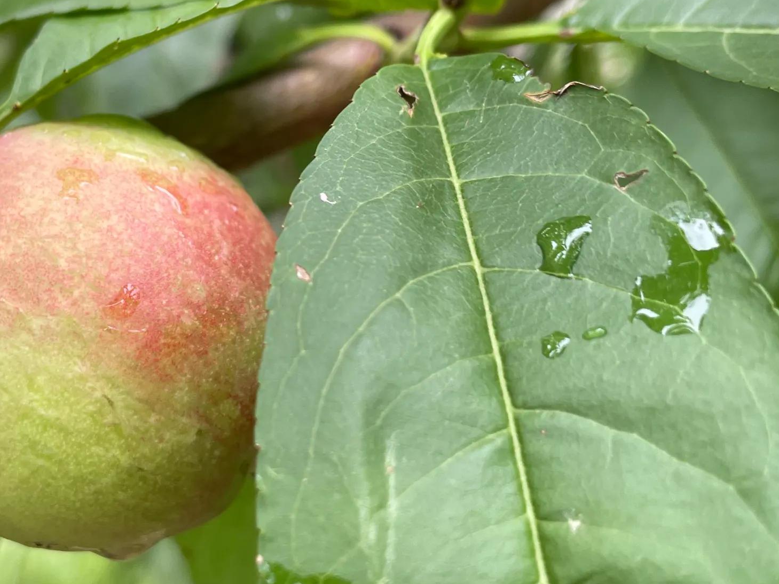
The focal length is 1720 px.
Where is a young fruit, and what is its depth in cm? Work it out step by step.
Position in the image: (76, 337)
Opposite edges: (12, 539), (143, 126)
Apparent size = √((143 − 12)² + (539 − 126)²) = 433 px
Actual size ≈ 4.5 cm
Depth = focal length × actual size / apparent size = 1720 × 4.5 / 433 = 17.9 cm
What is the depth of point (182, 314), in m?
0.177
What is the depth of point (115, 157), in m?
0.186
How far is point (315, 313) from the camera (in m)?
0.164
